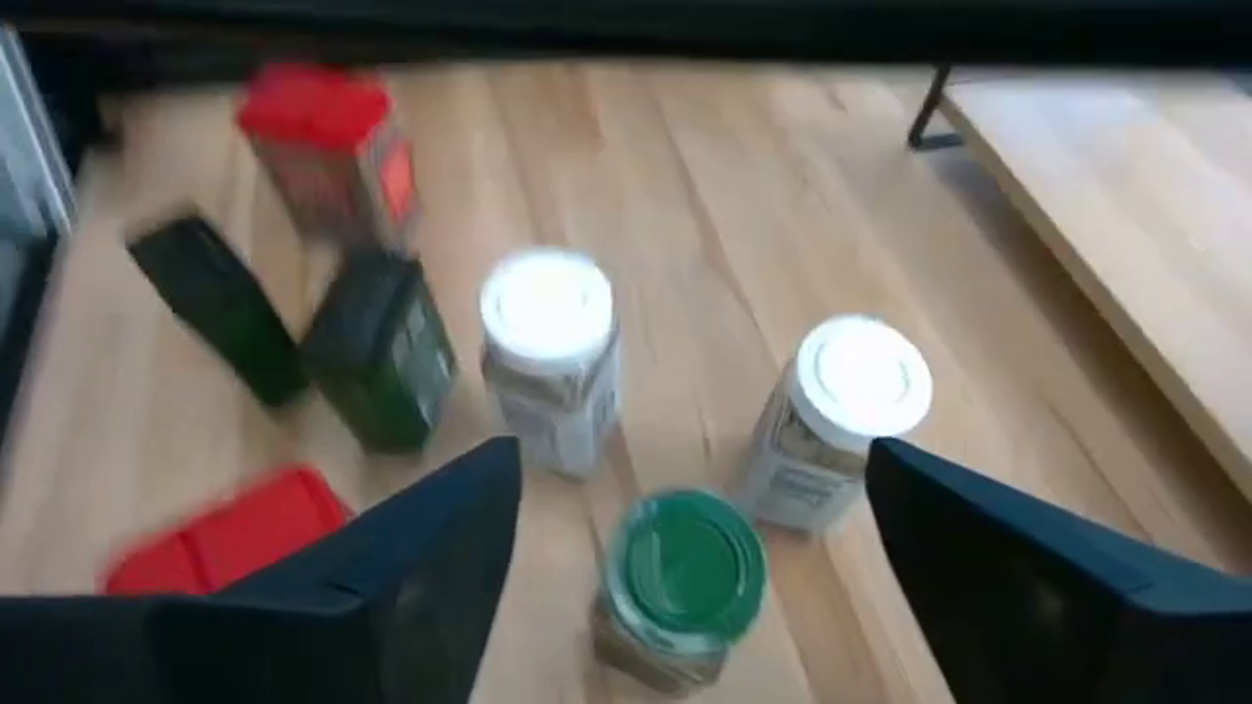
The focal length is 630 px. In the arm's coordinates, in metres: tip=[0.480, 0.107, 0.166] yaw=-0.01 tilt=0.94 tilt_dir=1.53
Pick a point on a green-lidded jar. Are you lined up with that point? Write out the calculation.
Green-lidded jar: at (685, 572)
Where the gripper would land if lowered straight down: (664, 569)
Error right in the image: about 0.005 m
Error up in the image: about -0.001 m
Image right, in the arm's axes = (cos(yaw), sin(yaw)) = (cos(-0.01), sin(-0.01)) = (1.000, -0.010)
Image up, in the arm's axes = (-sin(yaw), cos(yaw)) = (0.010, 1.000)
Move = error right * image right + error up * image up = 0.005 * (1.000, -0.010) + (-0.001) * (0.010, 1.000) = (0.005, -0.001) m
Goal = tip + move = (0.480, 0.107) + (0.005, -0.001) = (0.485, 0.106) m
Length of the move = sqrt(0.005^2 + (-0.001)^2) = 0.005 m
Lined up (within 0.02 m)? 0.005 < 0.02, so yes
